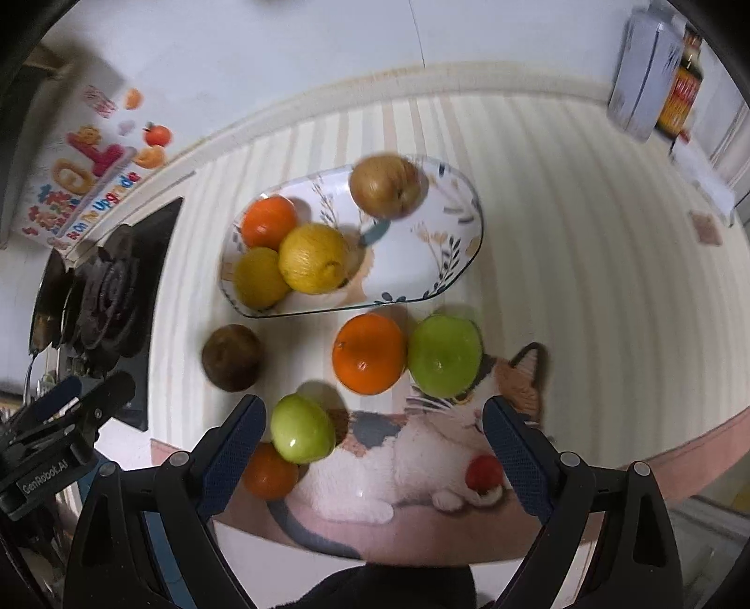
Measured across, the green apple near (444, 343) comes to 2.1 inches.
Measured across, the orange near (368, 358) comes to 2.1 inches.
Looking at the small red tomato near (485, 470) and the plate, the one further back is the plate.
